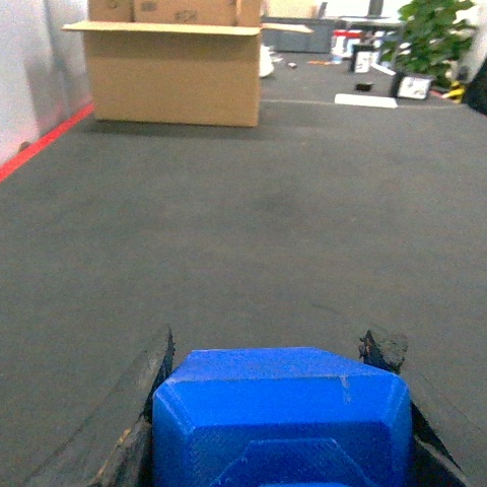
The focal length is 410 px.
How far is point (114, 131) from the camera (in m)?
1.085
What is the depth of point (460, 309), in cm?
49.8
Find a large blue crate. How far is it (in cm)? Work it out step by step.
Location: (244, 418)
Edges: (153, 417), (410, 417)
Apparent size = 410 - 153 = 257 px
Actual size: about 4.3 cm
Distance = focal length * actual size / apparent size = 410 * 4.3 / 257 = 6.9 cm
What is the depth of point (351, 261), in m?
0.584
